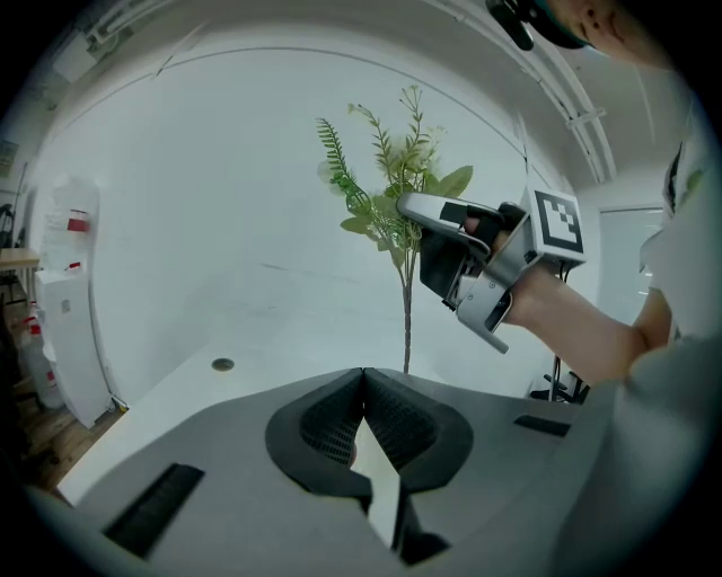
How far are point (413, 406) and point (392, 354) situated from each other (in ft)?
2.097

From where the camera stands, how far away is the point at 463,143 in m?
0.674

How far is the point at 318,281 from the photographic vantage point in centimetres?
56.9

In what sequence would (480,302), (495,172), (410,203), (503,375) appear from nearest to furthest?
(480,302)
(410,203)
(495,172)
(503,375)

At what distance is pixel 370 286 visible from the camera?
0.610 metres

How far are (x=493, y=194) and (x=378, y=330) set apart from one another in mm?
965

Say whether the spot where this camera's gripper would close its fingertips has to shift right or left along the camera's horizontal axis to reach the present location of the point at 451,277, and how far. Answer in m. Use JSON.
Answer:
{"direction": "right", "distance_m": 0.091}

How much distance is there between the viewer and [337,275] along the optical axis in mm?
581

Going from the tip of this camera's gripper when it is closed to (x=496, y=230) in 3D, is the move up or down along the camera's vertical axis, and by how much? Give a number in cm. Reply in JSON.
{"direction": "up", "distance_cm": 10.5}

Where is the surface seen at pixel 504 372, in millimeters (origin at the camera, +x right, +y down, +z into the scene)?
(947, 565, 871)

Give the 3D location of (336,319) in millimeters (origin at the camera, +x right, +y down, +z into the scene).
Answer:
(-92, 112, 595)

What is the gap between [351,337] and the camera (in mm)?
613

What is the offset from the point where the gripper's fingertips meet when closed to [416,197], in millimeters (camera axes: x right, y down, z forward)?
(47, -146, 48)

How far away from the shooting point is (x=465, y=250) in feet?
0.506

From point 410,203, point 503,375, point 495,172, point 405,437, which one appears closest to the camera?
point 405,437

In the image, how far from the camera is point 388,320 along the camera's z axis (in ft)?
2.092

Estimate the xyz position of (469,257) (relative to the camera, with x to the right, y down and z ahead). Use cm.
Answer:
(10.8, -3.1, 15.5)

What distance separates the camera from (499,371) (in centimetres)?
85.2

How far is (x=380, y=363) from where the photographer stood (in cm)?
65.0

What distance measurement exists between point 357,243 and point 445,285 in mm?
444

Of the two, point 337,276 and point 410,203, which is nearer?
point 410,203

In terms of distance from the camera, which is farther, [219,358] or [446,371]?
[446,371]

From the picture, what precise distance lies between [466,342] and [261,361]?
89.4cm

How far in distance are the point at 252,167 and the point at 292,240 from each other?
33.0 cm

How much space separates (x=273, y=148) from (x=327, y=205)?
320 mm

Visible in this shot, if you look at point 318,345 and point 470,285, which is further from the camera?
point 318,345

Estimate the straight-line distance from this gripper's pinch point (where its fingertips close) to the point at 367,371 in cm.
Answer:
0.8
